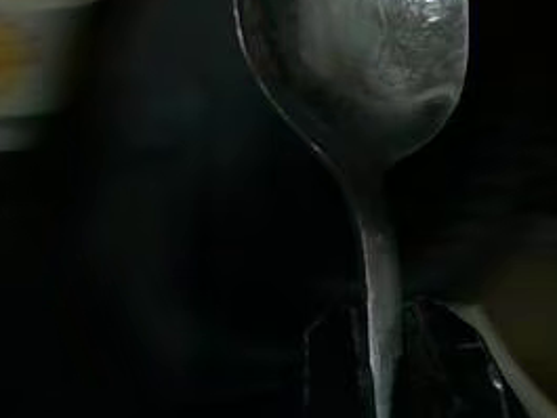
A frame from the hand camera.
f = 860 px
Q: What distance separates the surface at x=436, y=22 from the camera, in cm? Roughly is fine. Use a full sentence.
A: Seen from the camera, the surface at x=436, y=22 lies at a depth of 12 cm.
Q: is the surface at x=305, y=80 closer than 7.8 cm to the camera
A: No
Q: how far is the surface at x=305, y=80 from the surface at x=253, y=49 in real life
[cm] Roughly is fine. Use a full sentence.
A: The distance separating the surface at x=253, y=49 and the surface at x=305, y=80 is roughly 1 cm.
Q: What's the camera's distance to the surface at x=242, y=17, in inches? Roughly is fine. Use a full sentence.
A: The camera is separated from the surface at x=242, y=17 by 5 in.
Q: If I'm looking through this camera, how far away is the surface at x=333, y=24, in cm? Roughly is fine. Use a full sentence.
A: Relative to the camera, the surface at x=333, y=24 sits at a depth of 12 cm.
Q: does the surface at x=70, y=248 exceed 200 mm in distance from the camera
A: Yes
